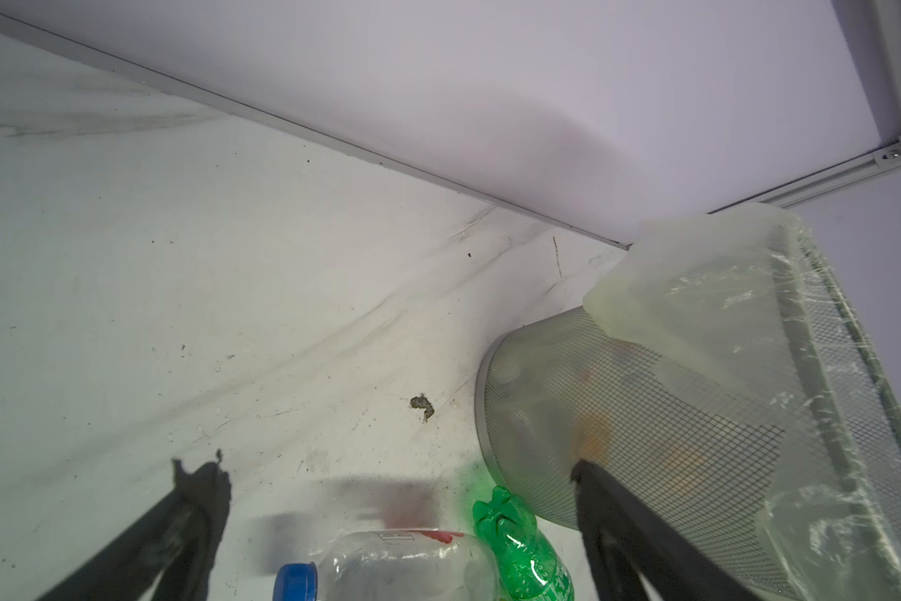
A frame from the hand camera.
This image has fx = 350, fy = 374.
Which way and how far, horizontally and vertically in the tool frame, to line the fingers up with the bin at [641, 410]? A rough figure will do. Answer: To line the gripper up with the bin at [641, 410] in its own frame, it should move 18 cm to the right and 11 cm down.
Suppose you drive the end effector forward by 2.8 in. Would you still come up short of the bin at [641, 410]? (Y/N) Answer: Y
